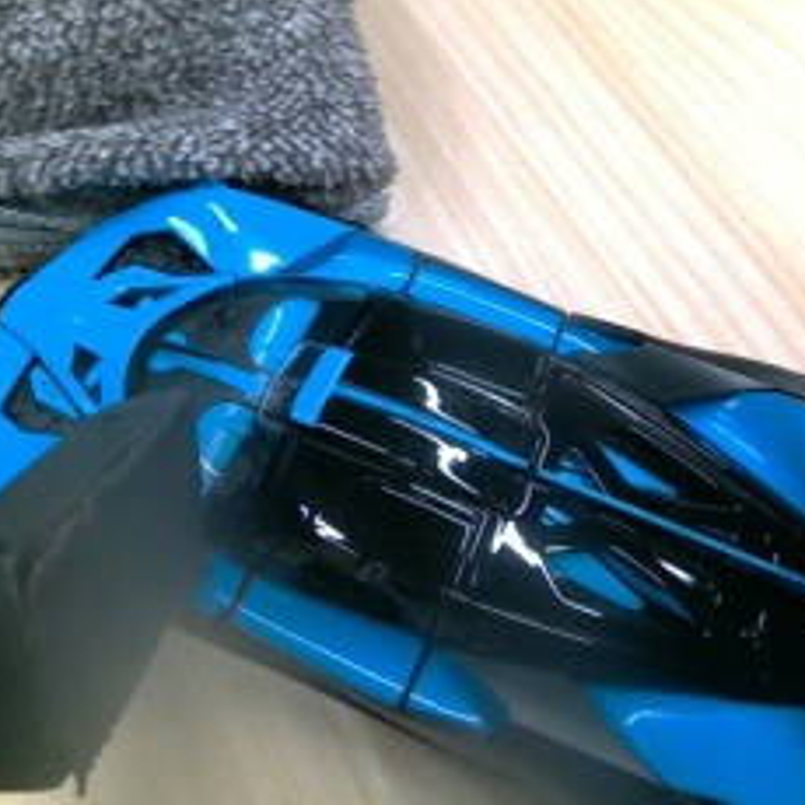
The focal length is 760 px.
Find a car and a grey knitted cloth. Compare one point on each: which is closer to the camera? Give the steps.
Car: at (516, 484), depth: about 10.0 cm
Grey knitted cloth: at (89, 85), depth: about 12.9 cm
Depths: 10.0 < 12.9
Closer: car
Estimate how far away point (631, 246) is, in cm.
15.3
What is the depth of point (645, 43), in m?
0.182
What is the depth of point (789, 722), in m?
0.089
